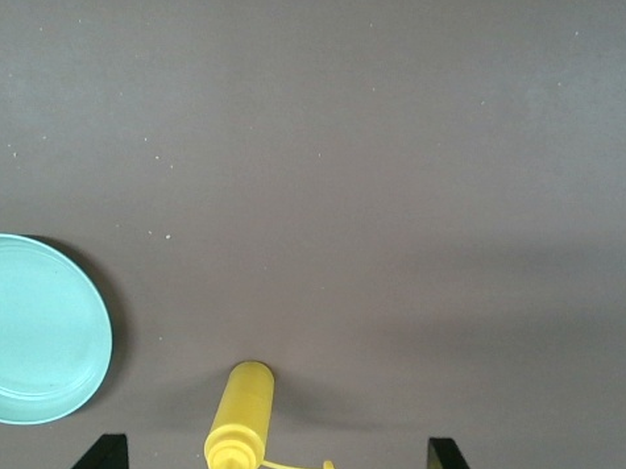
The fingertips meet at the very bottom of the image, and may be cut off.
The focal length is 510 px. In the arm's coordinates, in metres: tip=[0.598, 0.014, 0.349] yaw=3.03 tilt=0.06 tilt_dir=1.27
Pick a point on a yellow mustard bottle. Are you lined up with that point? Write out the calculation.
Yellow mustard bottle: at (241, 422)
Going straight down, the gripper lands at: (306, 259)
Gap right in the image ≈ -0.049 m
Gap up in the image ≈ -0.103 m
Image right, in the arm's axes = (cos(yaw), sin(yaw)) = (cos(3.03), sin(3.03)) = (-0.994, 0.111)
Image up, in the arm's axes = (-sin(yaw), cos(yaw)) = (-0.111, -0.994)
Move = gap right × image right + gap up × image up = -0.049 × (-0.994, 0.111) + (-0.103) × (-0.111, -0.994) = (0.060, 0.097) m
New position = tip + move = (0.598, 0.014) + (0.060, 0.097) = (0.658, 0.111) m
Distance to move = √(0.060² + 0.097²) = 0.114 m
Lined up (within 0.02 m)? 0.114 ≥ 0.02, so no
